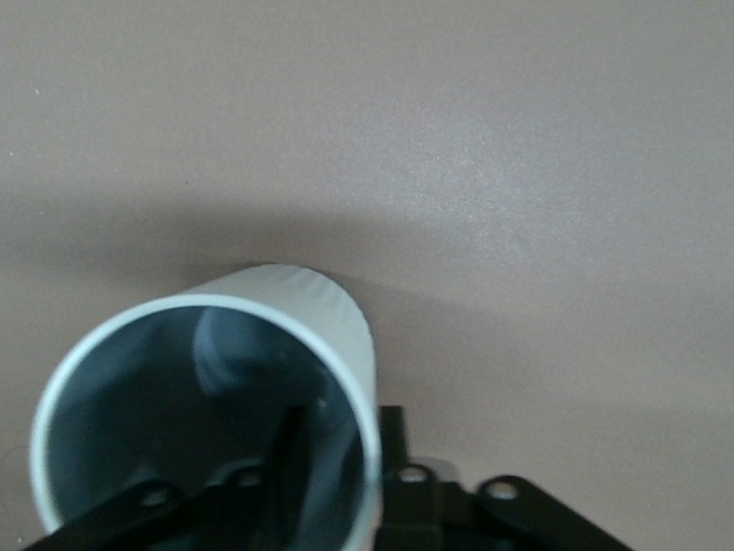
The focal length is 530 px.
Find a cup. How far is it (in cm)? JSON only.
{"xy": [176, 392], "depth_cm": 18.8}
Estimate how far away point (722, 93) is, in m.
0.206
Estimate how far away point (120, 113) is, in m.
0.203
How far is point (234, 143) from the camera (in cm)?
20.4
